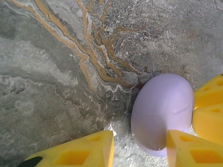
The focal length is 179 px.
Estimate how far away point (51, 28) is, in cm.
6.9
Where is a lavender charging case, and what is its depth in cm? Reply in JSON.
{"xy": [162, 113], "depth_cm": 9.1}
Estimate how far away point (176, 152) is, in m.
0.070
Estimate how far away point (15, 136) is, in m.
0.066
